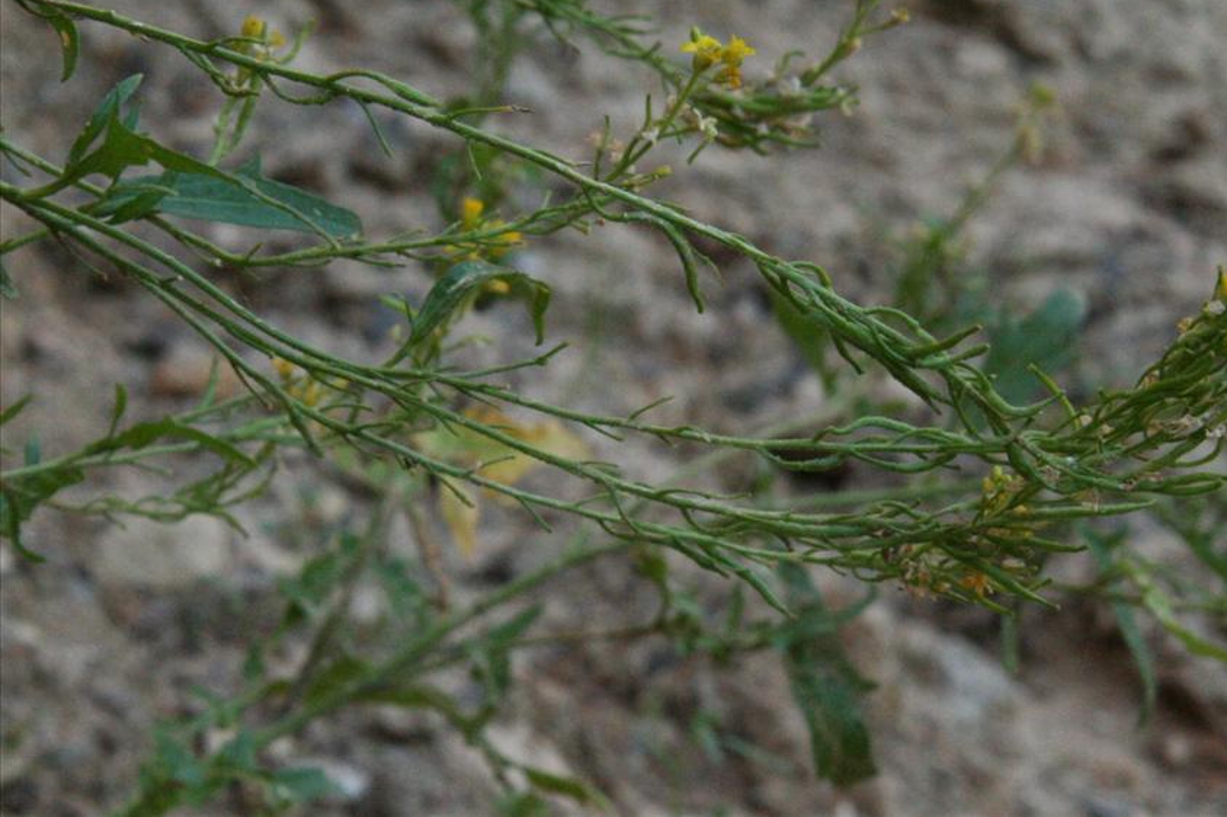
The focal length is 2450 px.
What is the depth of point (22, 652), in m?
0.428
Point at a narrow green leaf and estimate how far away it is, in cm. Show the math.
Position in the image: (228, 201)
Endpoints: (109, 192), (359, 218)
Span in the image = √((359 - 109)² + (218 - 192)²) = 251 px
True span ≈ 3.0 cm
Distance = focal length · true span / span in the image = 2450 · 3.0 / 251 = 29.3 cm
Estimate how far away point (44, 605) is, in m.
0.442
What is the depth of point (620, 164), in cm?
27.6
